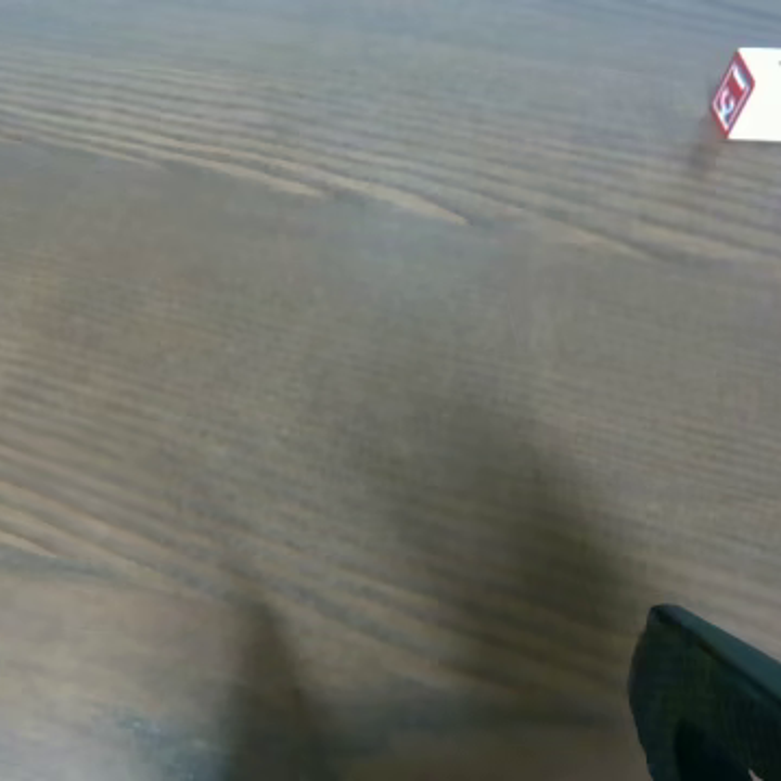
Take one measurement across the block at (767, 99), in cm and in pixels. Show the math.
Physical span ≈ 3.9 cm
Opposite edges: (765, 139), (770, 48)
Span in the image = √((770 - 765)² + (139 - 48)²) = 91 px
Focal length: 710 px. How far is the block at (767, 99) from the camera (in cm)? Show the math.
Depth = focal length × physical span / span in the image = 710 × 3.9 / 91 = 30.4 cm
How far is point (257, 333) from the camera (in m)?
0.261
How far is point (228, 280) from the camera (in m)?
0.276
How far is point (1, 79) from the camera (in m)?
0.362
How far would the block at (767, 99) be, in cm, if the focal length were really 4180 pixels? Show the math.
Depth = focal length × physical span / span in the image = 4180 × 3.9 / 91 = 179.1 cm
